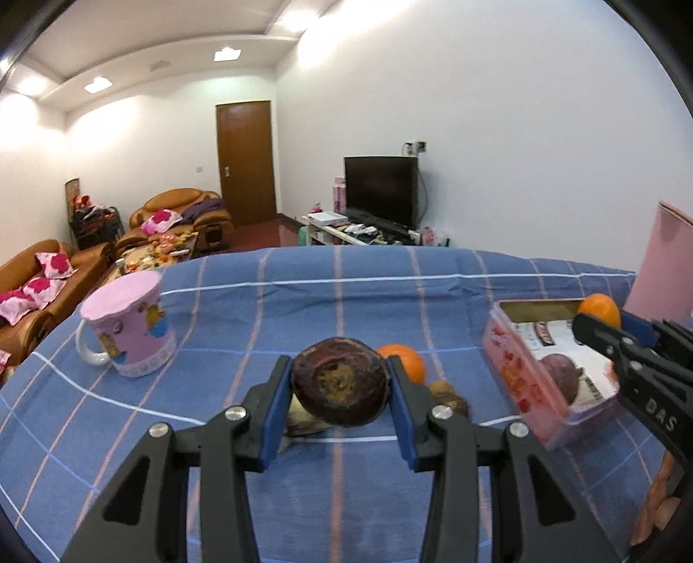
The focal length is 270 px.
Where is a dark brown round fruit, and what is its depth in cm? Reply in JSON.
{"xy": [340, 380], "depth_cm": 9.9}
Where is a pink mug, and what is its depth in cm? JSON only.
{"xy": [124, 311], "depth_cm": 17.5}
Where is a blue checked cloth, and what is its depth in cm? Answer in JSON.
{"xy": [342, 497], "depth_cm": 12.7}
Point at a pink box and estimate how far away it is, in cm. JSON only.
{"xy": [523, 378], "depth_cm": 17.0}
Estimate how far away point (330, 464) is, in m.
0.15
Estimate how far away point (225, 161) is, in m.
3.46
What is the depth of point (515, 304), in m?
0.24
